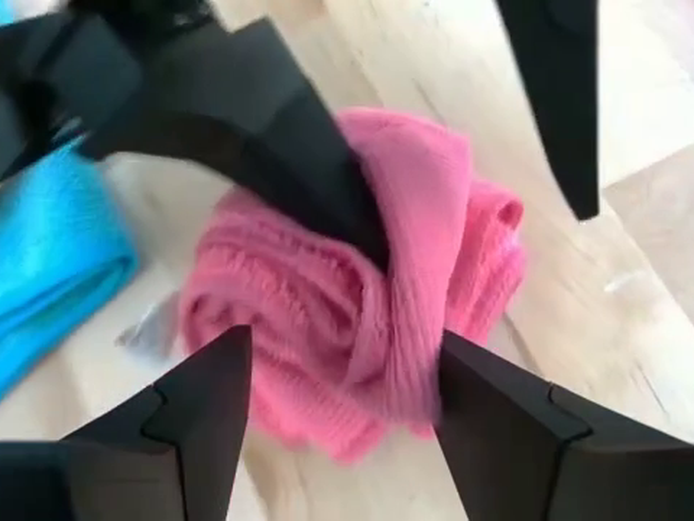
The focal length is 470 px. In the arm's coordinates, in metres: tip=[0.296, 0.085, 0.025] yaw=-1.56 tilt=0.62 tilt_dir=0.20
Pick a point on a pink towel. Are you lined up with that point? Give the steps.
Pink towel: at (396, 290)
Where the gripper would land if lowered vertically: (343, 342)
Error right in the image ~ 0.012 m
Error up in the image ~ 0.011 m
Image right, in the arm's axes = (cos(yaw), sin(yaw)) = (cos(-1.56), sin(-1.56)) = (0.011, -1.000)
Image up, in the arm's axes = (-sin(yaw), cos(yaw)) = (1.000, 0.011)
Move = error right * image right + error up * image up = 0.012 * (0.011, -1.000) + 0.011 * (1.000, 0.011) = (0.011, -0.012) m
Target = tip + move = (0.296, 0.085) + (0.011, -0.012) = (0.307, 0.073) m
Distance to move = sqrt(0.011**2 + (-0.012)**2) = 0.016 m
Lined up (within 0.02 m)? 0.016 < 0.02, so yes
